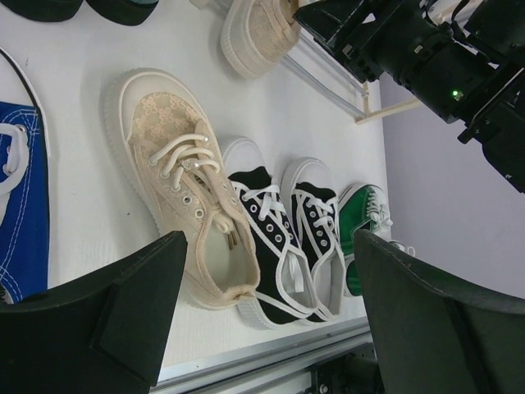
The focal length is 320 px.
I need to move sideways to line up with the black-and-white sneaker at (x=308, y=194), and the move is 2 inches right.
Measured along the approach axis, the fingertips are short of the black-and-white sneaker at (x=308, y=194) by 9 inches.
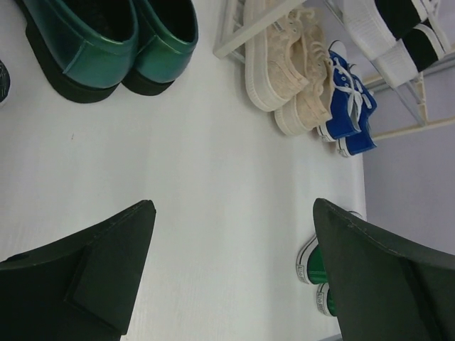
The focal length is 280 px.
I need to move sideways to line up with the black-and-white sneaker at (x=375, y=23), and the move is 7 inches right.
Measured along the approach axis, the fingertips are short of the black-and-white sneaker at (x=375, y=23) by 11 inches.
